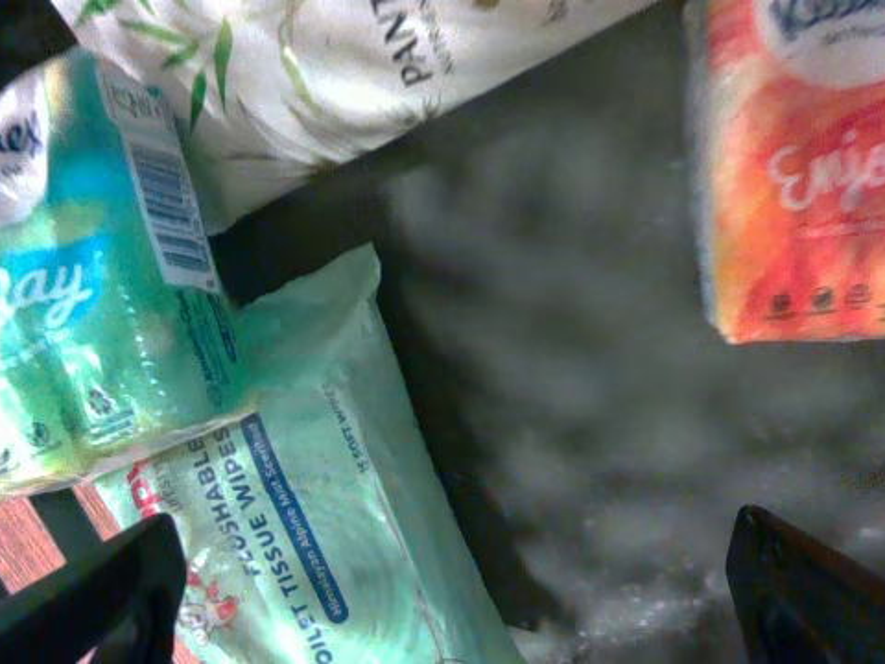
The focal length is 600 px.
Which way and how far, on each of its three axes, should the hand travel to reach the orange pack at 845,94? Give it in mm. Reply in plain English. Roughly 75 mm right, 63 mm up and 52 mm forward.
